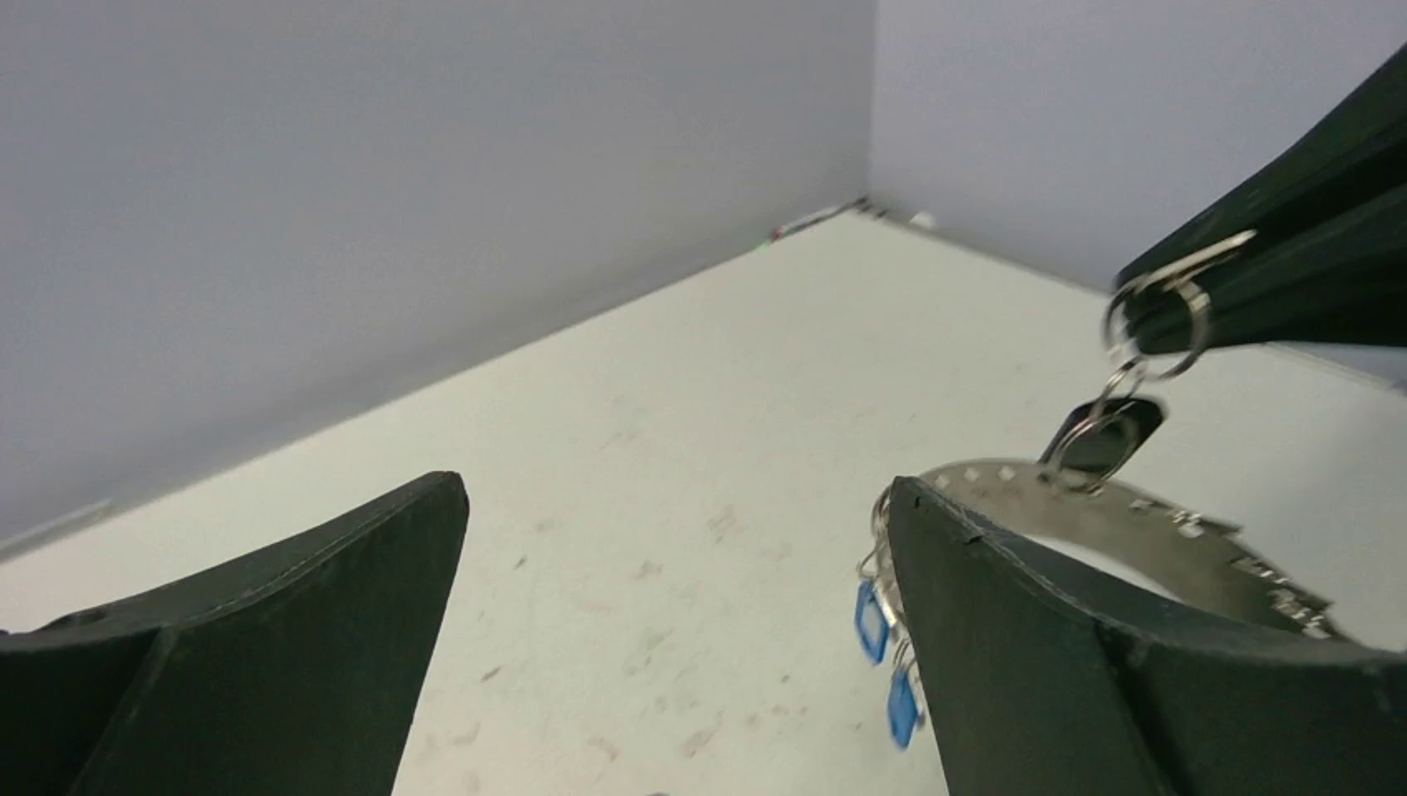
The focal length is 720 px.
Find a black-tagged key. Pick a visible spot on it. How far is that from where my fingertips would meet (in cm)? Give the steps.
Where the fingertips would meet: at (674, 488), depth ~ 14.9 cm
Black-tagged key: at (1100, 448), depth ~ 17.9 cm
Forward = object depth - fingertip depth = 17.9 - 14.9 = 3.0 cm
Right of the fingertips ~ 10.6 cm
Down from the fingertips ~ -0.6 cm
Total distance = sqrt(forward**2 + right**2 + down**2) = sqrt(3.0**2 + 10.6**2 + (-0.6)**2) = 11.0 cm
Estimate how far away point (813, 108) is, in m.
0.94
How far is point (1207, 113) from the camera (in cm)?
69.0
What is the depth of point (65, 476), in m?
0.62
